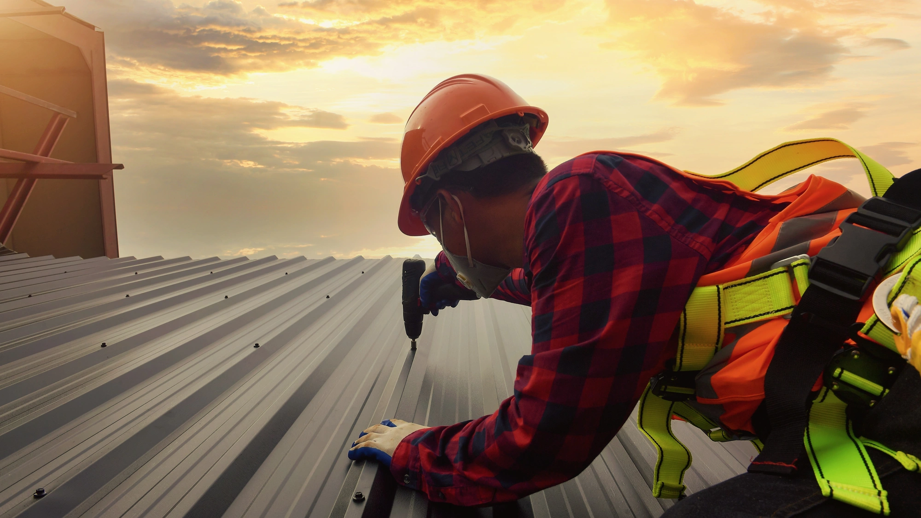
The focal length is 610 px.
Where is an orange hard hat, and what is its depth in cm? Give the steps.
Position in the image: (452, 125)
Opposite edges: (397, 218), (500, 81)
Apparent size = sqrt((500 - 397)^2 + (218 - 81)^2) = 171 px
Actual size ≈ 28.6 cm
Distance = focal length * actual size / apparent size = 610 * 28.6 / 171 = 102.0 cm
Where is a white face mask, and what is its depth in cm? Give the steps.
Position in the image: (471, 265)
Opposite edges: (438, 200), (491, 294)
Apparent size = sqrt((491 - 438)^2 + (294 - 200)^2) = 108 px
Actual size ≈ 18.2 cm
Distance = focal length * actual size / apparent size = 610 * 18.2 / 108 = 102.8 cm
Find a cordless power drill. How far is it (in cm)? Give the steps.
Position in the image: (413, 297)
Opposite edges: (412, 349), (424, 261)
Apparent size = sqrt((424 - 412)^2 + (349 - 261)^2) = 89 px
Actual size ≈ 20.4 cm
Distance = focal length * actual size / apparent size = 610 * 20.4 / 89 = 139.8 cm
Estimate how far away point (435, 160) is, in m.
0.98
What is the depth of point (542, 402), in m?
0.69
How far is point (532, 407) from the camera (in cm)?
69.9
